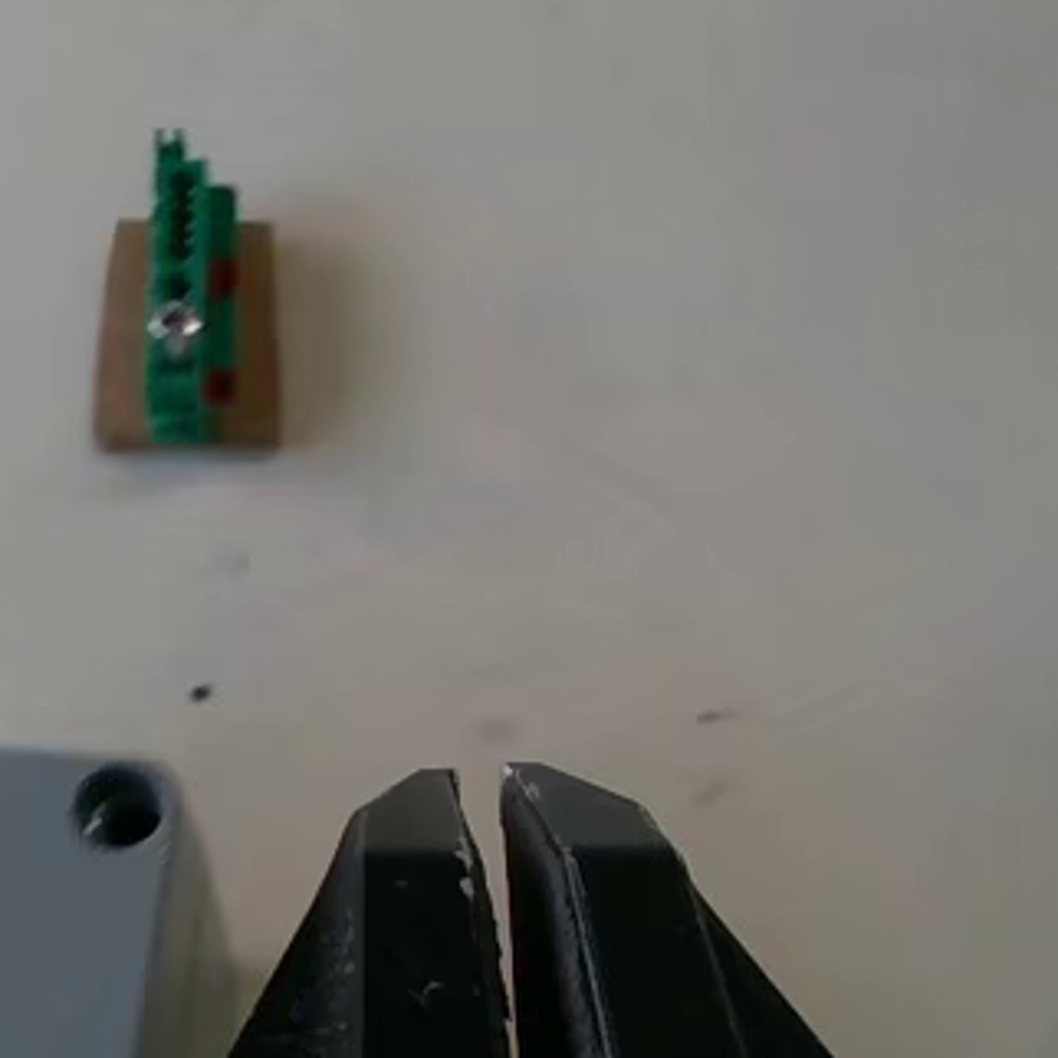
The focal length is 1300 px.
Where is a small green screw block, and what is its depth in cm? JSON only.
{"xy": [192, 287], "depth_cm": 18.6}
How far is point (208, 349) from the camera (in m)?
0.18
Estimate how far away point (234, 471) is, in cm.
19.1
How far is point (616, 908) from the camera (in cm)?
7.5
